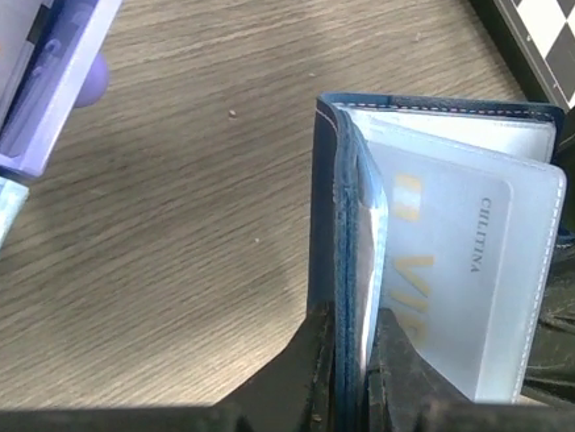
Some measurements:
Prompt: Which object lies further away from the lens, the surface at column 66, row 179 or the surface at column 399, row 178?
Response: the surface at column 66, row 179

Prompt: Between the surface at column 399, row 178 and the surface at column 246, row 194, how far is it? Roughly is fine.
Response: about 13 centimeters

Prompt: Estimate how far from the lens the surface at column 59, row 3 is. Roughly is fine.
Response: about 19 centimeters

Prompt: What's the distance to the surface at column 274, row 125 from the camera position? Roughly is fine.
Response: about 25 centimeters

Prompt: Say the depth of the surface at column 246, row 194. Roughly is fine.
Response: about 24 centimeters

